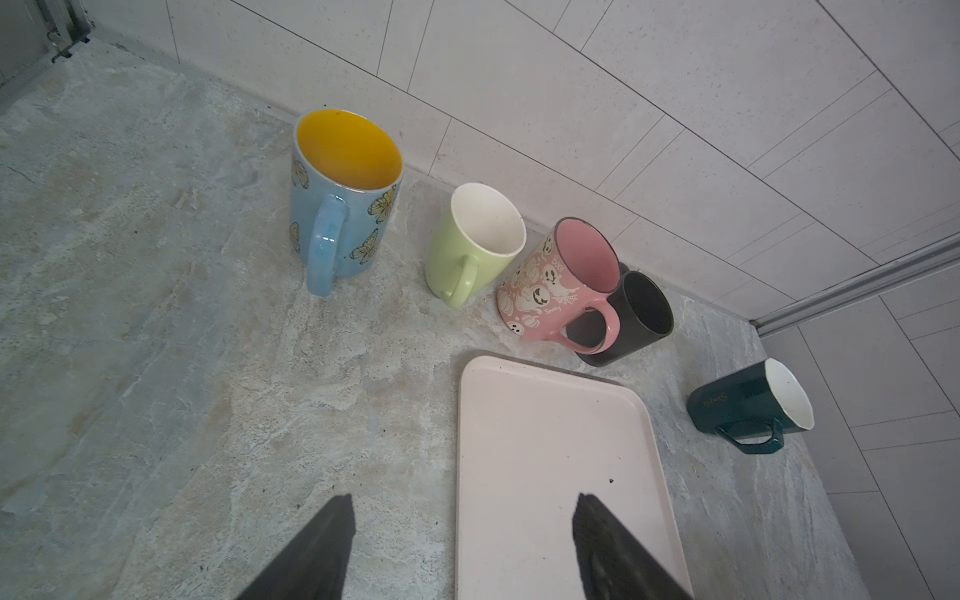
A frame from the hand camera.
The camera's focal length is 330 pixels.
Cutting a strip off one side of this photo to lose the black mug near (648, 301) but keep the blue butterfly mug near (348, 163), which side should I cut, right or left?
Right
If this photo were turned upside down, would the blue butterfly mug near (348, 163) show up to the left or right of the pink mug near (565, 282)?
Right
If the photo is cropped starting at the upper edge, would the pink mug near (565, 282) be removed before the blue butterfly mug near (348, 163)?
No
In a left-right flipped copy of this image, is the pink mug near (565, 282) to the right or left of the gripper?
Left
Which answer, right or left, is the true side of the gripper where the black mug near (648, 301) sits in the camera view?
Right
